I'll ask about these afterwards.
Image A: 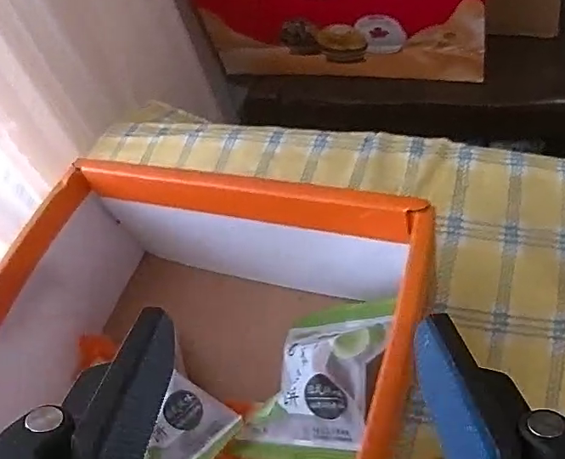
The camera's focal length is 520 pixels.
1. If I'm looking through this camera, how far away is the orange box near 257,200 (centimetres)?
20.1 centimeters
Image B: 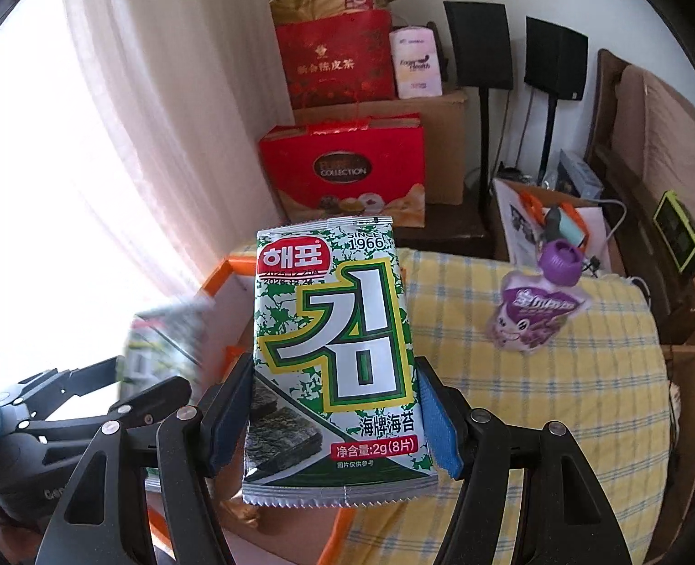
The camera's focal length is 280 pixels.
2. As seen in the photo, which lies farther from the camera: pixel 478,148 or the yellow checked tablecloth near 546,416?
pixel 478,148
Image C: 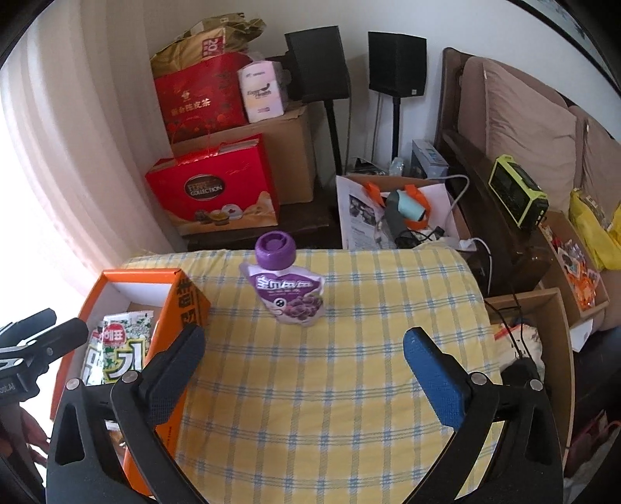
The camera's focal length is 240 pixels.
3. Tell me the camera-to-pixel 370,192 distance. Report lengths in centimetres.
64.6 centimeters
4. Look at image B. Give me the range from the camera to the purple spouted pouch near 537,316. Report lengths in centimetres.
18.2 centimeters
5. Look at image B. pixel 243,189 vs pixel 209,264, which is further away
pixel 243,189
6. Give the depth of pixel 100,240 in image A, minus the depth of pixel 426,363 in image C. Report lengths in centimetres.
18.4 centimeters
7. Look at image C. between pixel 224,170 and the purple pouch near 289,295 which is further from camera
pixel 224,170
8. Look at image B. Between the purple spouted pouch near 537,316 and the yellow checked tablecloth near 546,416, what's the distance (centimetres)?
8.9 centimeters
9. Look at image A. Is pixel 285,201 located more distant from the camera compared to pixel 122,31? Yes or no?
no
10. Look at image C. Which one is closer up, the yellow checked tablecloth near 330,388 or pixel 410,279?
the yellow checked tablecloth near 330,388
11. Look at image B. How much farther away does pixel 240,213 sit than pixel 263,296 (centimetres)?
30.7 centimeters
